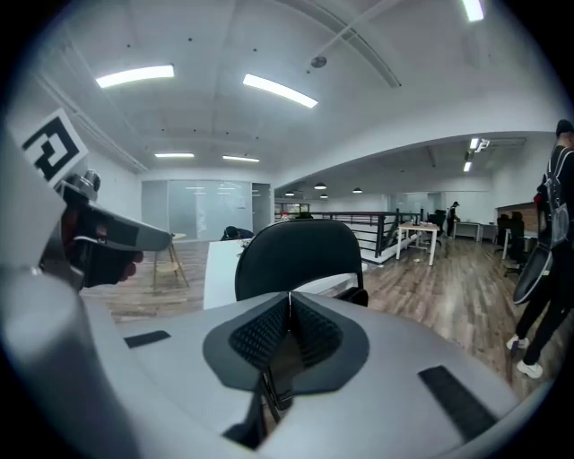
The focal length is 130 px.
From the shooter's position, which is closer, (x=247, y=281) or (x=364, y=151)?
(x=247, y=281)

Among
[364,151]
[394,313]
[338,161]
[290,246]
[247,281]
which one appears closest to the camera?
[247,281]

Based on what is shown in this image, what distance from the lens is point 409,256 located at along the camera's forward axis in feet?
8.381

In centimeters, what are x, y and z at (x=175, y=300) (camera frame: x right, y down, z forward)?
(-141.1, 93.5, 128.6)

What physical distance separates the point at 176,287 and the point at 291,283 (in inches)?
87.58

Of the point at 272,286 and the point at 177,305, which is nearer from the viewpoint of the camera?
the point at 272,286

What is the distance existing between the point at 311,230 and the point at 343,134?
11.871 feet

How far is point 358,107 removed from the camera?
7.569 ft

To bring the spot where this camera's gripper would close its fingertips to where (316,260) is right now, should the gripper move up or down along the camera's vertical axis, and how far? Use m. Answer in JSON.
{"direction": "down", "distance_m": 0.049}

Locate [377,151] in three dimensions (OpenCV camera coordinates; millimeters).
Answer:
(1806, -1510, 2269)

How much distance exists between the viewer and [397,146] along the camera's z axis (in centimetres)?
189.3

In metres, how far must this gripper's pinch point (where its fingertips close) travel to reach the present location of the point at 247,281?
0.206

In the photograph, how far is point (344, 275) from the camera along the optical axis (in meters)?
0.482

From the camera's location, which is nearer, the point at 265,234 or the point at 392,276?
the point at 265,234

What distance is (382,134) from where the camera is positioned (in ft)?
6.856

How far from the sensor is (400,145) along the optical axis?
6.054 ft

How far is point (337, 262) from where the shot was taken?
438 mm

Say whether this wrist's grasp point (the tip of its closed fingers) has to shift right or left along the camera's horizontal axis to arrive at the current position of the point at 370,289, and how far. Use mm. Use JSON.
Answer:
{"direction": "right", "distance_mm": 1127}

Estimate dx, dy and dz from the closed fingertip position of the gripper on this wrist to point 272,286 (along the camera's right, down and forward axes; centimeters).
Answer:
(-3.1, 9.2, 20.4)

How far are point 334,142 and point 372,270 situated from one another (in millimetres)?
3156

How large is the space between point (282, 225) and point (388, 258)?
10.422ft

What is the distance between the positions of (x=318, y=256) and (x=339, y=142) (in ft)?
12.036

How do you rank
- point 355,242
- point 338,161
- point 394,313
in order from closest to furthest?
point 355,242, point 394,313, point 338,161

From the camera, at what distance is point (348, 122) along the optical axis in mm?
2666

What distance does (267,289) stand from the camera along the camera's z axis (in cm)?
30.1

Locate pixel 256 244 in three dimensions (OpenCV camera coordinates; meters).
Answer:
(-0.074, 0.042, 0.306)

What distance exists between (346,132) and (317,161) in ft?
3.918
